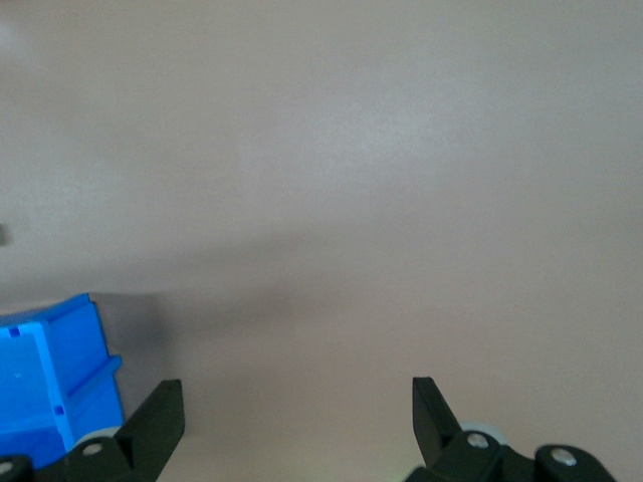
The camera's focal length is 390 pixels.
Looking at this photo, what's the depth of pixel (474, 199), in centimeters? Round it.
62 cm
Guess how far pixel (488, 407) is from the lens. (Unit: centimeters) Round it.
68 cm
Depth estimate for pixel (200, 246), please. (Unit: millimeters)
634 mm
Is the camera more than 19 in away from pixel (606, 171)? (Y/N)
Y
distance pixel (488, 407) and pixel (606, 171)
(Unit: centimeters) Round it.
44 cm
